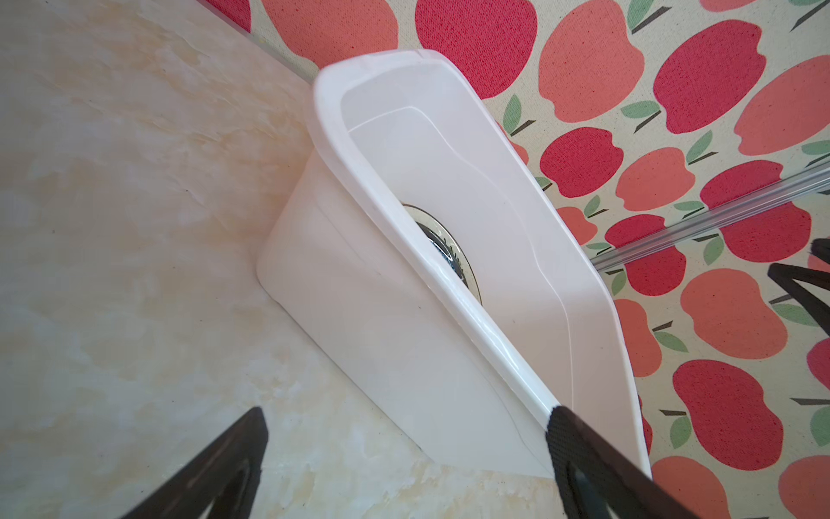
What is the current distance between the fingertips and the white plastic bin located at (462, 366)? 0.10 metres.
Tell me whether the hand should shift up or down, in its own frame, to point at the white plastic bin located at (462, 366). Down.
